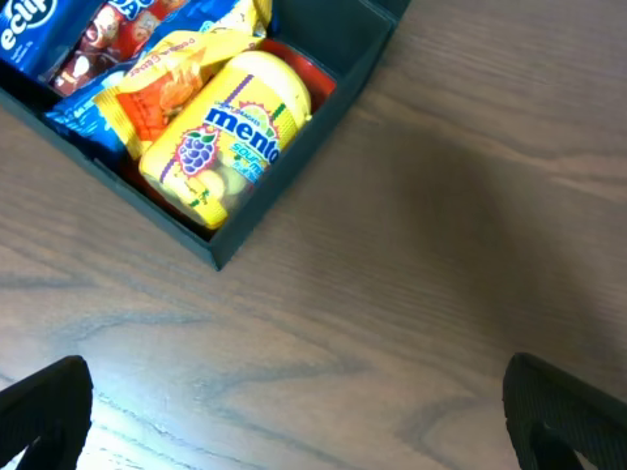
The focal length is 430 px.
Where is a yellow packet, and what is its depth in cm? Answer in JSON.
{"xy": [140, 105], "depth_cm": 24.7}
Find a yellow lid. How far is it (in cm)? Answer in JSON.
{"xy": [256, 63], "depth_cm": 24.8}
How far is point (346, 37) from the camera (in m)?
0.29
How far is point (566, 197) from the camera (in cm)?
33.6
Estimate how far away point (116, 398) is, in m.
0.27
